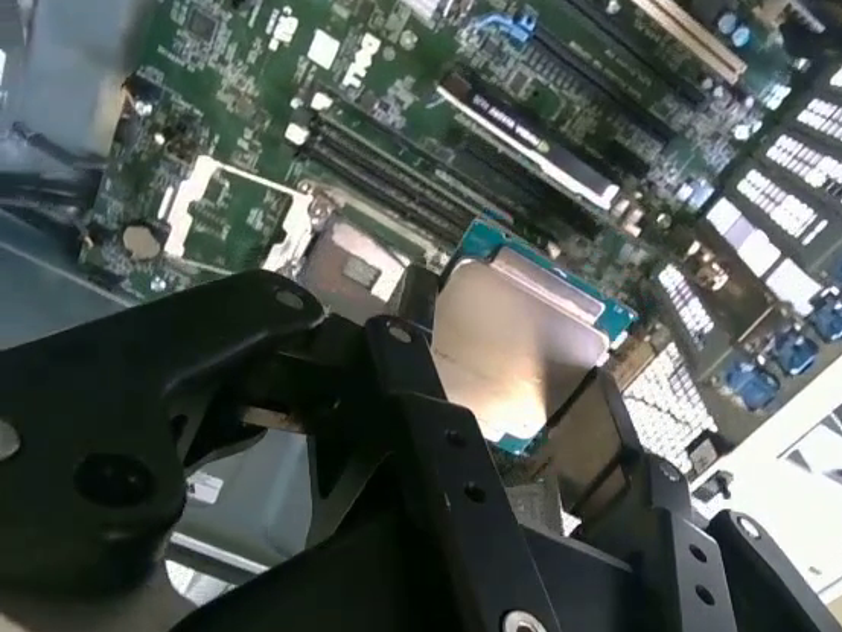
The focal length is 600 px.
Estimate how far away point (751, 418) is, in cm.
24.3
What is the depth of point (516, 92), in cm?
30.0
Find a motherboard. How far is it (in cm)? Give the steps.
Location: (576, 122)
Edge pixels: (113, 150), (739, 150)
Size in pixels = 739 - 113 = 626 px
True size ≈ 33.2 cm
Depth = focal length · true size / size in pixels = 600 · 33.2 / 626 = 31.8 cm
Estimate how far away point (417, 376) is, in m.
0.099
